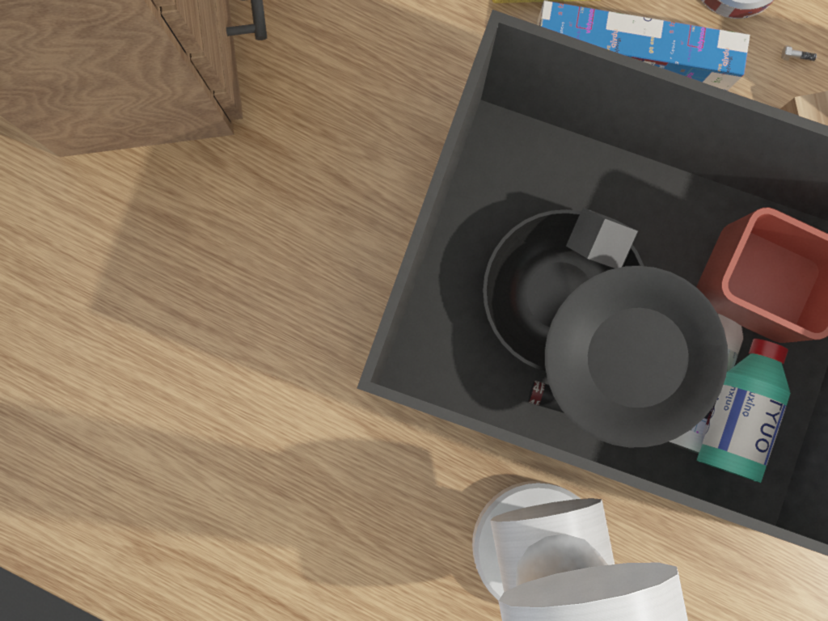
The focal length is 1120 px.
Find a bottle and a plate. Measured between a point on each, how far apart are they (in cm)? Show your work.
Bottle: at (748, 413), depth ~ 93.9 cm
Plate: at (636, 356), depth ~ 93.9 cm
Offset across the image ~ 10.5 cm
Depth offset = 93.9 - 93.9 = 0.0 cm
Total distance = sqrt(offset across the image**2 + depth offset**2) = sqrt(10.5**2 + 0.0**2) = 10.5 cm
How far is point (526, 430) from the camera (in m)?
1.028
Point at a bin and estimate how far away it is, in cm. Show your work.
Pixel: (770, 276)
Opposite edges: (752, 330), (802, 222)
Size in the image = sqrt((802 - 752)**2 + (330 - 222)**2) = 119 px
Actual size ~ 10.5 cm
Depth = focal length * actual size / size in the image = 1120 * 10.5 / 119 = 98.8 cm
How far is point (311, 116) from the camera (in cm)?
105.3
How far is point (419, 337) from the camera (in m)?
1.034
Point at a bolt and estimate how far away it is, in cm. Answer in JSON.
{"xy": [796, 54], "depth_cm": 104.9}
